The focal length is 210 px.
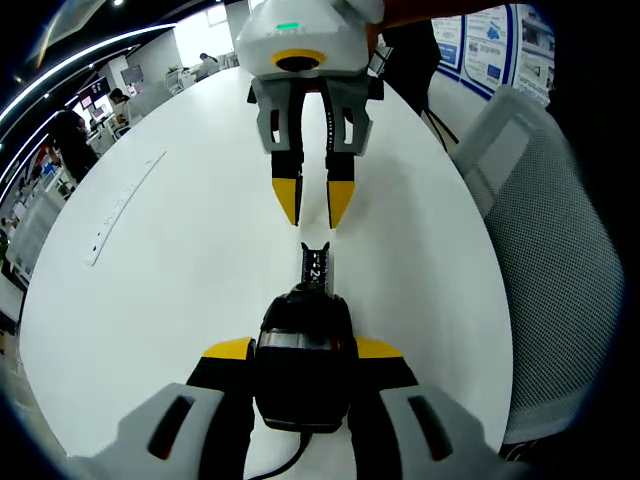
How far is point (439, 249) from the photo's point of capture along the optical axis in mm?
190

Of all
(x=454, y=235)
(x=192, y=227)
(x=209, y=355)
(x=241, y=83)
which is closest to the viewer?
(x=209, y=355)

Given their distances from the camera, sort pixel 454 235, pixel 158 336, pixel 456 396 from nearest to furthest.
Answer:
pixel 456 396 < pixel 158 336 < pixel 454 235

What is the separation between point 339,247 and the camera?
0.652 ft

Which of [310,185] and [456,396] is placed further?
[310,185]

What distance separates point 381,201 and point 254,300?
0.561ft

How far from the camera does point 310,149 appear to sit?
296 mm

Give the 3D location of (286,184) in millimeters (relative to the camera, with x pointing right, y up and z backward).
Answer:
(-21, 48, -165)

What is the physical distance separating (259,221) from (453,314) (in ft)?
0.707

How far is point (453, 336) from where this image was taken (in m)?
0.141

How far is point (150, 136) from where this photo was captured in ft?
1.518

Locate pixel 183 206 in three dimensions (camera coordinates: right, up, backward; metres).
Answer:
(-0.175, 0.051, -0.247)

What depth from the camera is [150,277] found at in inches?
7.43

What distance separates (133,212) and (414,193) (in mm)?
425

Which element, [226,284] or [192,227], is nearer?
[226,284]

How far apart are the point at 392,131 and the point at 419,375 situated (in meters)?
0.376

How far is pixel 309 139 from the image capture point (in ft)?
1.032

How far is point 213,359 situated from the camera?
0.077 m

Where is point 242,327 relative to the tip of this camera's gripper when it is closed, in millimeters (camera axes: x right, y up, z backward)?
(-61, -11, -45)

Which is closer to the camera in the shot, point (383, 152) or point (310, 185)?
point (310, 185)

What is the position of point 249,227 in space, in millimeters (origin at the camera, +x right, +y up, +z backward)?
(-67, 18, -218)

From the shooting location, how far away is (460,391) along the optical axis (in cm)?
11.2

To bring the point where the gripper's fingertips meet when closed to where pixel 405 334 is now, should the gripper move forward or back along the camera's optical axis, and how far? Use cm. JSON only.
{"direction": "forward", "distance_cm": 3.4}

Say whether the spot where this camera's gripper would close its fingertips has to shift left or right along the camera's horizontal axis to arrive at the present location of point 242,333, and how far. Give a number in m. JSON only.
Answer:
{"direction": "left", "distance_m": 0.061}

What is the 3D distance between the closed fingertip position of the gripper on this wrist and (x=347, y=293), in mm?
65

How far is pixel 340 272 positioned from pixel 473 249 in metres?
0.157

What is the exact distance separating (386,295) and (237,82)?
3.345 feet
